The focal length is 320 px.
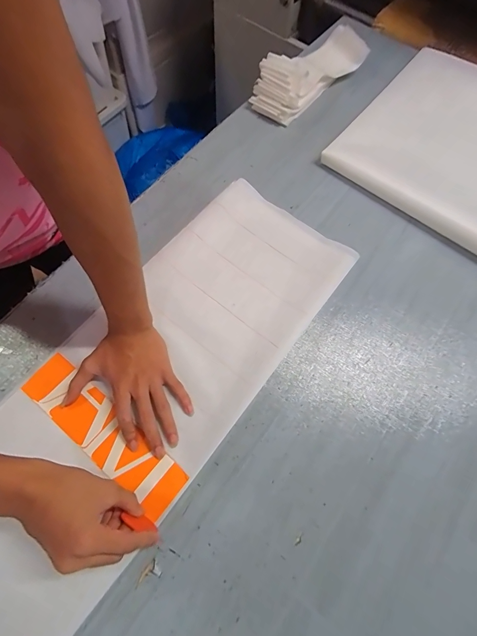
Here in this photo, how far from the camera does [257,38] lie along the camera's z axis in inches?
36.52

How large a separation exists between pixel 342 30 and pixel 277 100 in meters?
0.242

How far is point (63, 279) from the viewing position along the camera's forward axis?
1.573ft

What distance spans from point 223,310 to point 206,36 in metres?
1.332

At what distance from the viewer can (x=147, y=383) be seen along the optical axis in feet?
1.340

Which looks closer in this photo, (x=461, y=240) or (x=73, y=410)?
(x=73, y=410)

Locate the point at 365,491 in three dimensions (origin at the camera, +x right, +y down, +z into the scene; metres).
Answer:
(0.157, 0.215, 0.396)

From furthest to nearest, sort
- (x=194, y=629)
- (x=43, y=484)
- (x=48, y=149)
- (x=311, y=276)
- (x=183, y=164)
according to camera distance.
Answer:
(x=183, y=164) → (x=311, y=276) → (x=194, y=629) → (x=43, y=484) → (x=48, y=149)

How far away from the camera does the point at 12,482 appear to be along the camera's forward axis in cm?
28.7

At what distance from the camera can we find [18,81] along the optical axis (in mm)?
166

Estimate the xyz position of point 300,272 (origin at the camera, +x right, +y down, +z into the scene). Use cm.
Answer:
(9.6, -7.0, 49.3)

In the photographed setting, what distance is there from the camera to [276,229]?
523 mm

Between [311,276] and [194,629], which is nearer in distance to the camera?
[194,629]

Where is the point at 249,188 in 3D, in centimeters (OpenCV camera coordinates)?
(1.8, -21.9, 54.0)

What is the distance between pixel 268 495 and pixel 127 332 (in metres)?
0.266

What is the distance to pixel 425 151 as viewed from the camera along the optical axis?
32.64 inches

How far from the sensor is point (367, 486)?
1.307 feet

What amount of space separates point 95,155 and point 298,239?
0.355 m

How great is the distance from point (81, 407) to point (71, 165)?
0.318 metres

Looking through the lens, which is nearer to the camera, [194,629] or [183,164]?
[194,629]

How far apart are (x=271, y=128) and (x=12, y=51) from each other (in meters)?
0.546

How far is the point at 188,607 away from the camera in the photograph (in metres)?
0.349

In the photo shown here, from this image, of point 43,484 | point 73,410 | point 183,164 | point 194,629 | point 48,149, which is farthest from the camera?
point 183,164
